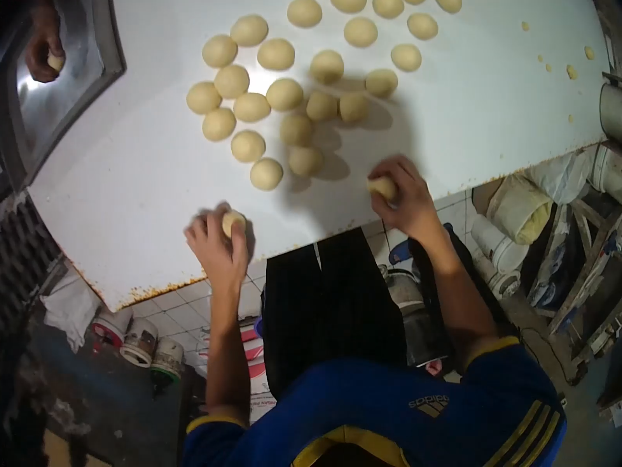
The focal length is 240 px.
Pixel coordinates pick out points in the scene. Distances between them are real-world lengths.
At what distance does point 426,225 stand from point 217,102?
1.188 feet

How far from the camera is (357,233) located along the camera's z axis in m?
0.789

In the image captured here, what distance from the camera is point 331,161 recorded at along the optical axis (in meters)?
0.372

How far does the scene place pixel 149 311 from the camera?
1.548 metres

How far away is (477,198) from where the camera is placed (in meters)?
1.241

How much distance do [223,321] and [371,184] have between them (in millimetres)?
336

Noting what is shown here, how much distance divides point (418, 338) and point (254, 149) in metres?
1.287

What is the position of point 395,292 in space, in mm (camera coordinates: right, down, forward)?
(528, 366, 1418)

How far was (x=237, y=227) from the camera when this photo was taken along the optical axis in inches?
14.97

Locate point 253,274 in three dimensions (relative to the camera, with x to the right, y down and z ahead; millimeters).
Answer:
(-366, 258, 1487)

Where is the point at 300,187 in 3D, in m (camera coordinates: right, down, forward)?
(-0.017, -0.075, 0.391)

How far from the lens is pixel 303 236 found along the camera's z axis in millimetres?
445

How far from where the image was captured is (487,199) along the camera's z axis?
1133 mm

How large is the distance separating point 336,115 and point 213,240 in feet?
0.856

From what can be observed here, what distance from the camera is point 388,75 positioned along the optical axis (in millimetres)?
276

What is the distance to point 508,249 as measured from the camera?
1124 millimetres

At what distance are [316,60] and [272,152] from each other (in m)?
0.158
